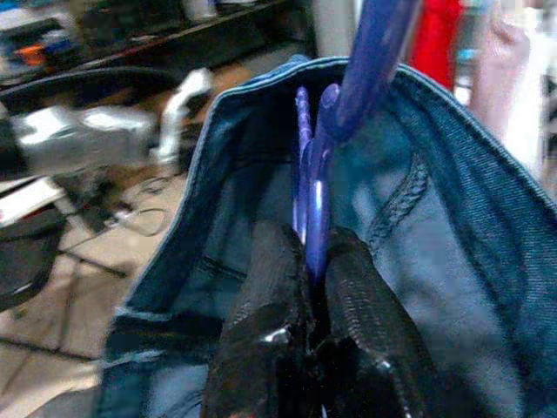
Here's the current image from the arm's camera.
Operator: how about the spot at pixel x=214, y=232, is it farther than 0.097 metres from the camera
Robot: Yes.
Operator: Which has the lower depth value, the spot at pixel x=84, y=165 or the spot at pixel x=345, y=285?
Robot: The spot at pixel x=345, y=285.
Operator: please estimate depth for the spot at pixel x=234, y=182
Give it in metres.
Robot: 0.177 metres.
Operator: Work out how far the spot at pixel x=481, y=296 is from the spot at pixel x=156, y=131. Give it in metres.
Robot: 0.311 metres.
Operator: How far is the spot at pixel x=481, y=296 from me, looking through this camera? Give it in metres.
Robot: 0.136 metres.
Operator: Estimate the distance from the camera to the spot at pixel x=143, y=136. Give it in metres.
Robot: 0.343 metres.
